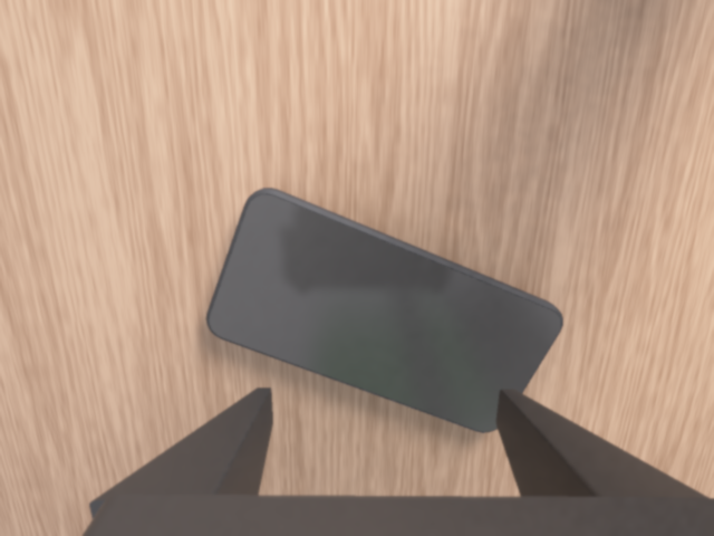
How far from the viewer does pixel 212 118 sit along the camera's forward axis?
0.179 meters

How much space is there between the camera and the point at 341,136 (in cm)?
18.2

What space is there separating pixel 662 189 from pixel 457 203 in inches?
3.41

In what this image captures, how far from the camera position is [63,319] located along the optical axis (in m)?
0.206

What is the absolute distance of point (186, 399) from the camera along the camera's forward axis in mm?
219

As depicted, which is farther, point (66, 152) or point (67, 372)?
point (67, 372)

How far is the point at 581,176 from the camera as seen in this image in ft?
0.615

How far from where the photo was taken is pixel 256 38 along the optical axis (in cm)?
17.0

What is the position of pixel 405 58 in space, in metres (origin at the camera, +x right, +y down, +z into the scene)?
(0.019, -0.081, 0.173)

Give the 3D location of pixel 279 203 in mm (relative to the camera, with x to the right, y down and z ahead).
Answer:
(-32, -26, 182)

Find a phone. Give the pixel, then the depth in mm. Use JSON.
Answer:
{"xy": [376, 312], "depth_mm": 197}

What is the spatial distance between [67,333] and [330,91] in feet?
0.535

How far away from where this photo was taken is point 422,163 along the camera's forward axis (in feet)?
0.608

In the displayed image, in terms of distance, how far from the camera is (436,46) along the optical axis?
0.172m

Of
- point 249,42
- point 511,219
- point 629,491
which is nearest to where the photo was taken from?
point 629,491

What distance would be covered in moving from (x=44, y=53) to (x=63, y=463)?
19.6 cm

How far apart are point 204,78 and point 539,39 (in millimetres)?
130

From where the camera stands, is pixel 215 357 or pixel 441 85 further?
pixel 215 357
